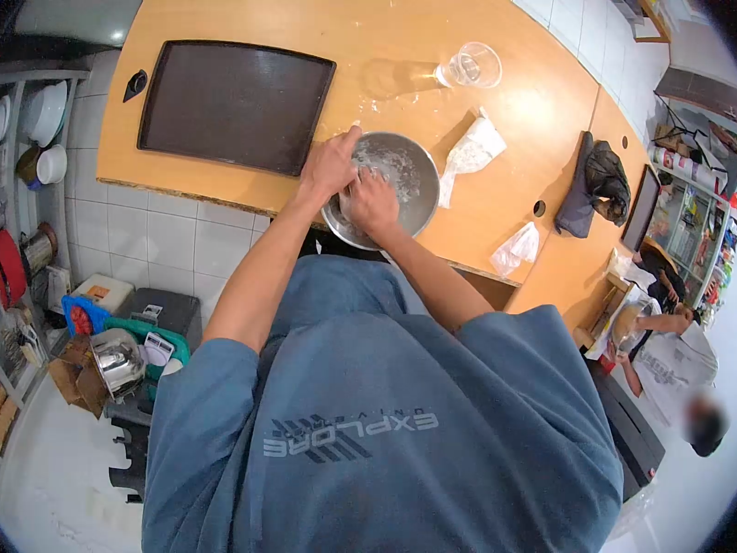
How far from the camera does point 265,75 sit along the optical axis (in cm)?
41.5

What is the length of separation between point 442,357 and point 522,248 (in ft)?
1.76

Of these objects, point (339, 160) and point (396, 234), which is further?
point (396, 234)

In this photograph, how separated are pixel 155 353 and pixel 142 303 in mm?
331

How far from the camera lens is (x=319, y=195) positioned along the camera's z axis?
412 millimetres

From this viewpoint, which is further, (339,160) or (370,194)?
(370,194)

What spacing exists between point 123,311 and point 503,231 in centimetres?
152.0

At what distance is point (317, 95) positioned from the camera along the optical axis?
44.2cm

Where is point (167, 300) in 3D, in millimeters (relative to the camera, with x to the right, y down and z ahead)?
(-1019, 120, 1175)

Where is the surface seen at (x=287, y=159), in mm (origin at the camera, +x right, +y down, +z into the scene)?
(-152, -221, 487)

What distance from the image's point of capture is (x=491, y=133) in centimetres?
50.2

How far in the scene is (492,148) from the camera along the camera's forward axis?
1.694 ft

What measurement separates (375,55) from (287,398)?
57.9 centimetres

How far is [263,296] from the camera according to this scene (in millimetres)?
311

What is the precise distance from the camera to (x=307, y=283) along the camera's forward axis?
1.586 ft

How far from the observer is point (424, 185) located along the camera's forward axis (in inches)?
20.55

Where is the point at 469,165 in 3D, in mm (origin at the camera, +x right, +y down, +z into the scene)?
(211, -229, 528)

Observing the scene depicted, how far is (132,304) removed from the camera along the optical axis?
1.02 metres

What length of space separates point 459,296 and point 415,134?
0.35 meters

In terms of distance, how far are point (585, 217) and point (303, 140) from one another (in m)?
0.74
